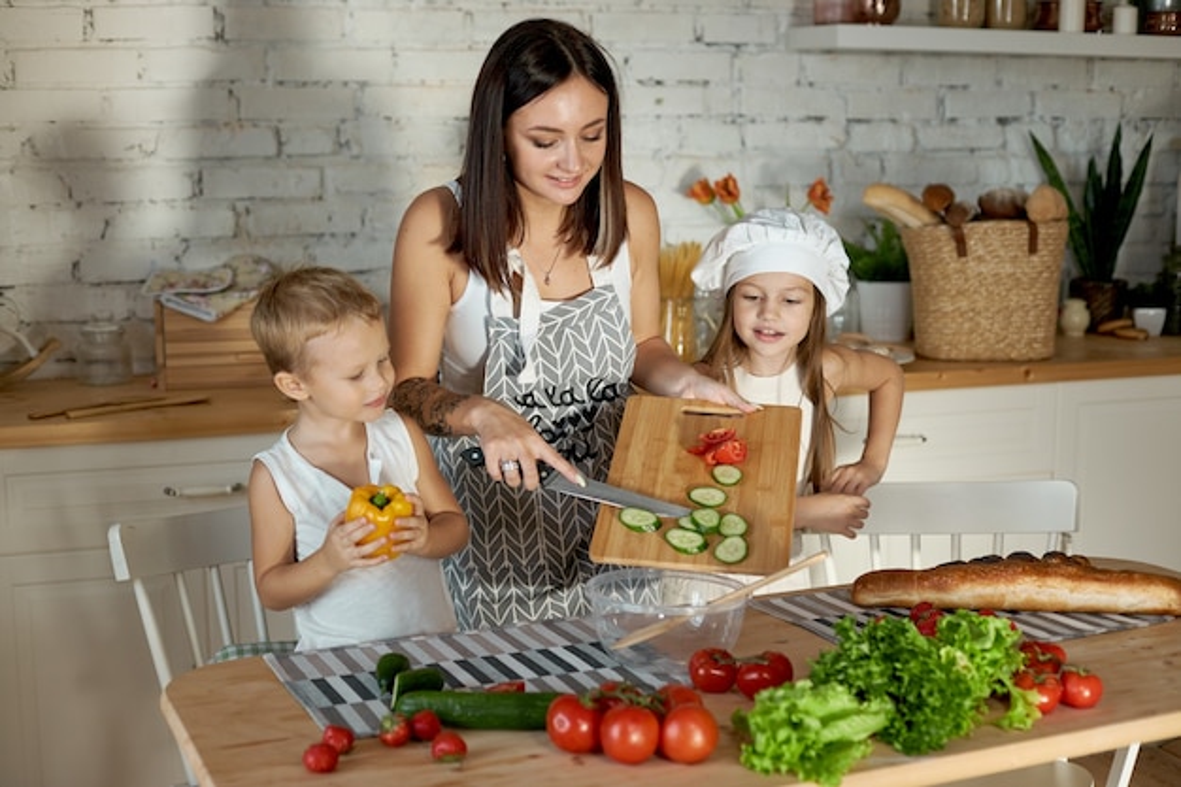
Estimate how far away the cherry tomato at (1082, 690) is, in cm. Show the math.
Endpoints: (1061, 687), (1103, 687)
Physical span ≈ 4.8 cm
Span in the image = 1103 - 1061 = 42 px
Focal length ≈ 1580 px
Distance from the camera = focal length · physical span / span in the image = 1580 · 4.8 / 42 = 180.6 cm
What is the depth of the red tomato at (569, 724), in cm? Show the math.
Endpoints: (573, 694), (573, 754)
Physical span ≈ 6.3 cm
Span in the image = 754 - 694 = 60 px
Distance from the camera = focal length · physical span / span in the image = 1580 · 6.3 / 60 = 165.9 cm
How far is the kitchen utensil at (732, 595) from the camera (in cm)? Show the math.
Endpoints: (610, 648), (829, 553)
Physical span ≈ 28.5 cm
Span in the image = √((829 - 610)² + (648 - 553)²) = 239 px
Distance from the camera = focal length · physical span / span in the image = 1580 · 28.5 / 239 = 188.4 cm
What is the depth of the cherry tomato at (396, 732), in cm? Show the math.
Endpoints: (394, 712), (394, 747)
Physical span ≈ 3.7 cm
Span in the image = 747 - 712 = 35 px
Distance from the camera = focal length · physical span / span in the image = 1580 · 3.7 / 35 = 167.0 cm
